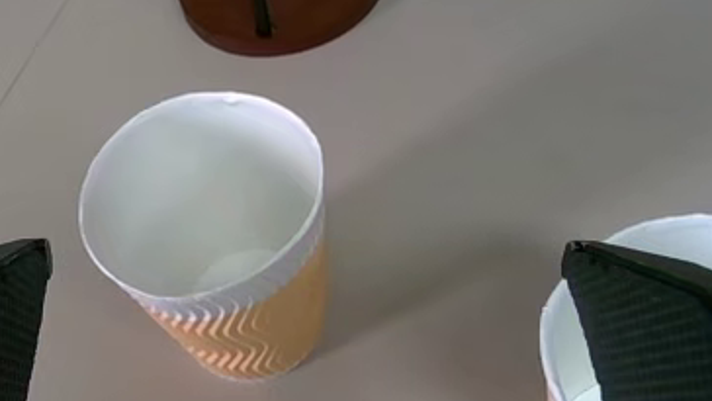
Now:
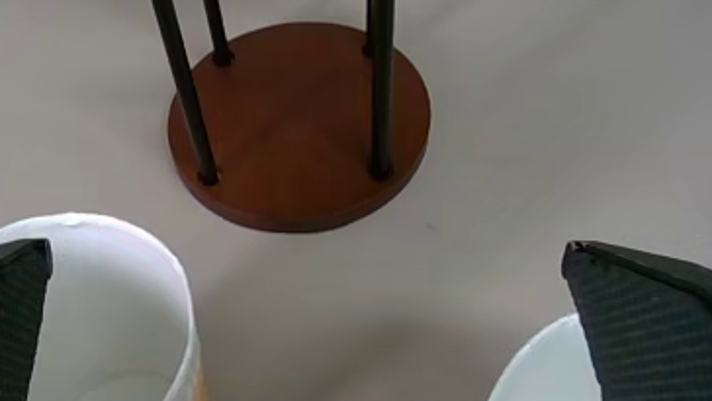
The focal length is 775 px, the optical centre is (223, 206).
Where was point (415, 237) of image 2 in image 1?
[538, 164]
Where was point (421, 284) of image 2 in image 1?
[536, 206]
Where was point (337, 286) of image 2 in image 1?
[456, 198]
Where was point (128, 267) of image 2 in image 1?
[273, 142]
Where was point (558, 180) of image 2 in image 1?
[690, 128]
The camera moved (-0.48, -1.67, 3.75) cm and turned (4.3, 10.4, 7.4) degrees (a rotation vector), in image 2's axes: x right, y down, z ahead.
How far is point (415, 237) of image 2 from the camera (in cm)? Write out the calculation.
Same point in image 1: (538, 164)
Lens distortion: small
With the camera's turn undone = (538, 164) rotated by (-4.3, -10.4, -7.4) degrees = (380, 194)
Disparity in y = 194 − 237 = -43 px
Pixels from centre = 194 − 206 = -12 px
Depth = (focal length × move down − pixels from centre × move ahead) / disparity = (775 × (-1.67) − (-12) × 3.75) / (-43) = (-1294.25 − (-45)) / (-43) = -1249.25 / (-43) = 29.1 cm
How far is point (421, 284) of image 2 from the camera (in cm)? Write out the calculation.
Same point in image 1: (536, 206)
Lens distortion: small
With the camera's turn undone = (536, 206) rotated by (-4.3, -10.4, -7.4) degrees = (384, 233)
Disparity in y = 233 − 284 = -51 px
Pixels from centre = 233 − 206 = 27 px
Depth = (focal length × move down − pixels from centre × move ahead) / disparity = (775 × (-1.67) − 27 × 3.75) / (-51) = (-1294.25 − 101.25) / (-51) = -1395.5 / (-51) = 27.4 cm
